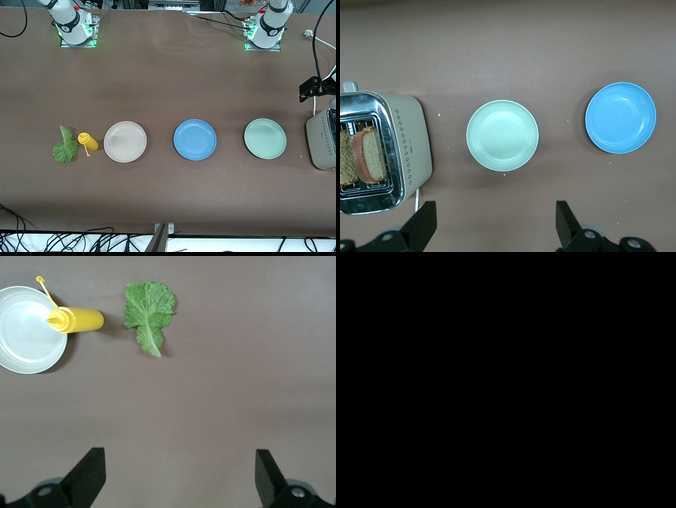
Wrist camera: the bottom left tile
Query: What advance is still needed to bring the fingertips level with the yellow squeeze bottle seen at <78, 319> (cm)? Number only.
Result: 32.6
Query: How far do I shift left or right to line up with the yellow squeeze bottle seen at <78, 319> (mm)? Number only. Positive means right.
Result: -211
